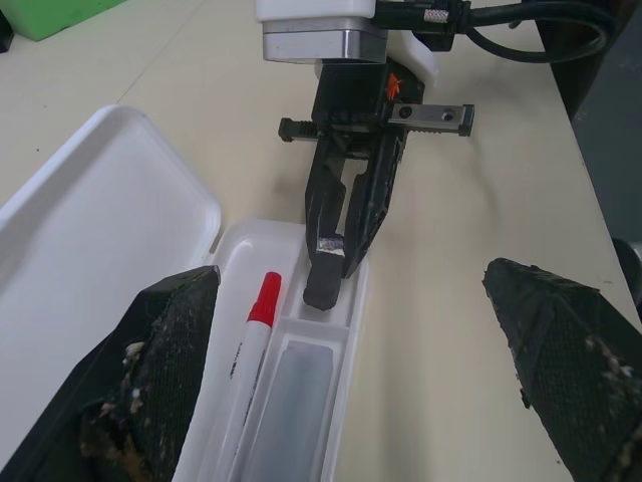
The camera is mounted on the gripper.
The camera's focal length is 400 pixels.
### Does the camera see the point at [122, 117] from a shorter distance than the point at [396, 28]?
no

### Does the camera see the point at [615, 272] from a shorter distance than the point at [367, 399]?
no

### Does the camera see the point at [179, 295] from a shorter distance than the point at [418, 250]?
yes

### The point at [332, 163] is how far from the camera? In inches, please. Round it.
8 inches

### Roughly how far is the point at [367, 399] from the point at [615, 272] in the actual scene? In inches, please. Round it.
6 inches

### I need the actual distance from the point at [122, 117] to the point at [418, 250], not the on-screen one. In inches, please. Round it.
7 inches

